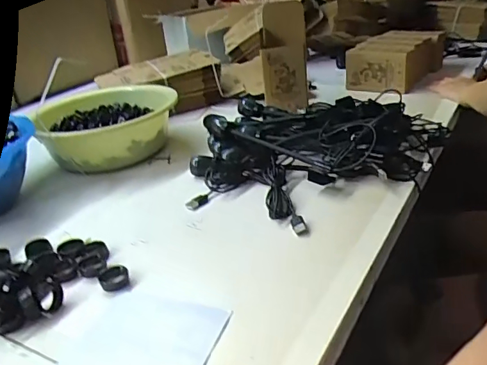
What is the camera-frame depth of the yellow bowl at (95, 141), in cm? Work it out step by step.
Edge pixels: (31, 120), (178, 97)
Real size across the line of sight ≈ 24.0 cm
Apparent size = √((178 − 31)² + (120 − 97)²) = 149 px
Focal length ≈ 480 px
Distance from the camera = focal length × real size / apparent size = 480 × 24.0 / 149 = 77.3 cm
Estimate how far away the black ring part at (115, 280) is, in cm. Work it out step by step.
Edge pixels: (98, 278), (129, 278)
Real size across the line of sight ≈ 3.1 cm
Apparent size = 129 − 98 = 31 px
Distance from the camera = focal length × real size / apparent size = 480 × 3.1 / 31 = 48.0 cm
